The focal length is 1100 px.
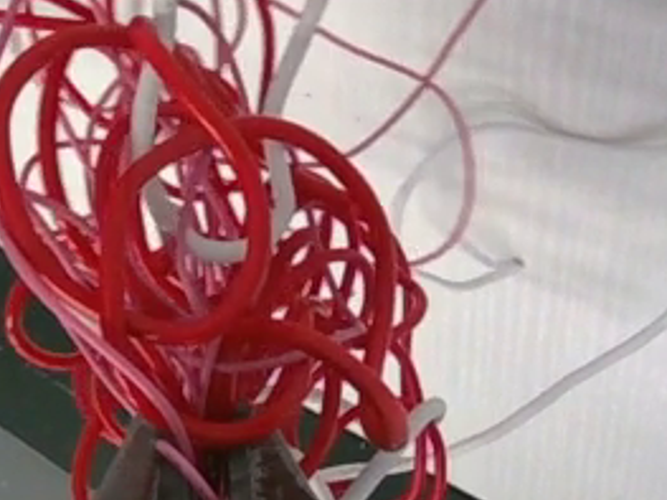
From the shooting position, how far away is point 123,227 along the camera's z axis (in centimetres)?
12.3

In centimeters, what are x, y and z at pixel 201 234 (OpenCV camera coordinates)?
(-1.7, -0.2, 13.2)

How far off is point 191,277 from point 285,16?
18.8cm

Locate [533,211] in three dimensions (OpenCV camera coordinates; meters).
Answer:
(0.049, -0.010, 0.283)

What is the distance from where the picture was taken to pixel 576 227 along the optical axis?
276mm

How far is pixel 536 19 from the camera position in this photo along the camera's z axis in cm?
25.6

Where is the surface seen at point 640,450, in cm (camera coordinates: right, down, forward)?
(8.0, 5.3, 29.9)

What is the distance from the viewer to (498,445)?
13.10 inches

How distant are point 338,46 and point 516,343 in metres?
0.095

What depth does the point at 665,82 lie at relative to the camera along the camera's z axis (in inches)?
9.64

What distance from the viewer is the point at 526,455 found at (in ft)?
1.072

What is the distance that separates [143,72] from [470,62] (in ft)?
0.503

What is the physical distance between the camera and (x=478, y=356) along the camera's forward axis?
0.320 metres

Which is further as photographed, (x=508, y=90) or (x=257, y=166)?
(x=508, y=90)

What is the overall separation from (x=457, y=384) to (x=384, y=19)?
0.368 feet

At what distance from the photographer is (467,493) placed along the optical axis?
35.6 cm

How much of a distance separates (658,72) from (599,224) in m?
0.043

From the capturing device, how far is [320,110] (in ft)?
1.019
